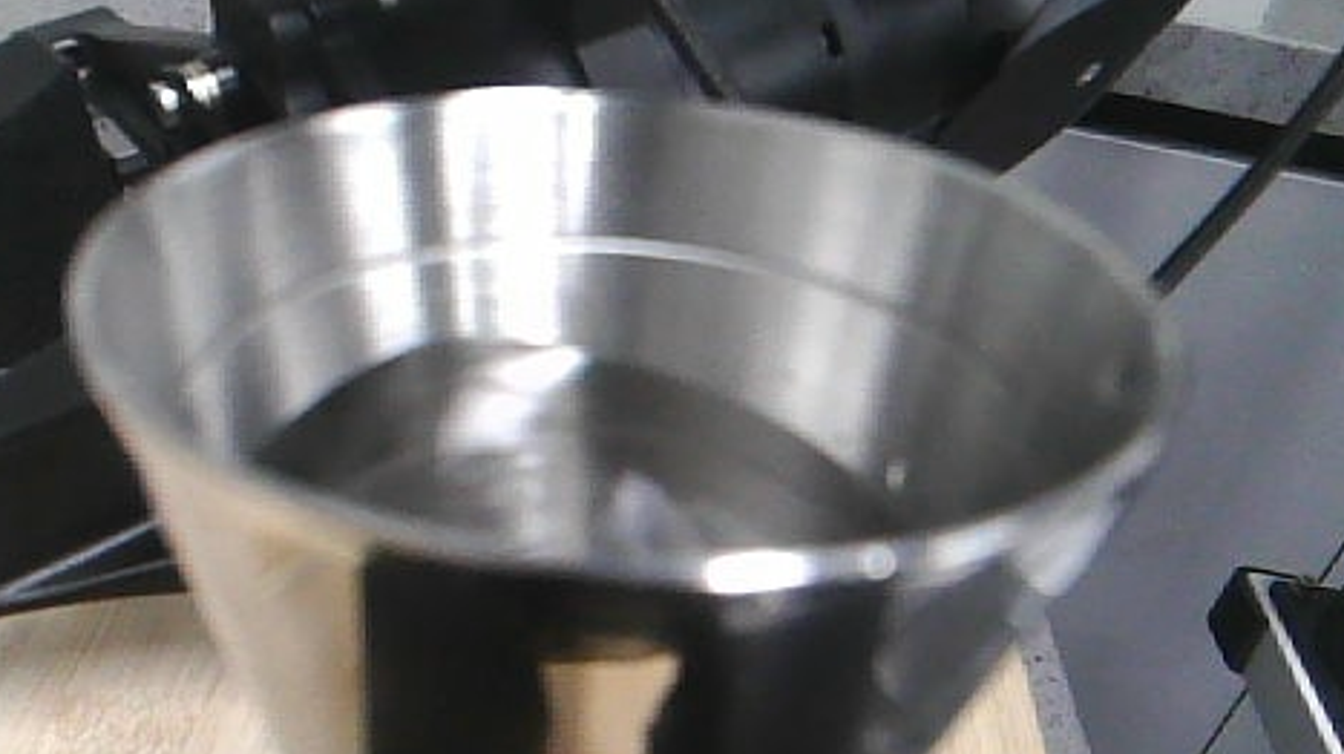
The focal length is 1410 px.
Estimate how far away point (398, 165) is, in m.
0.10
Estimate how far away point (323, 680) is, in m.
0.06
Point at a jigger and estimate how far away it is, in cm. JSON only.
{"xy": [623, 459], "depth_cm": 11.2}
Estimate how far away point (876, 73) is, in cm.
24.7
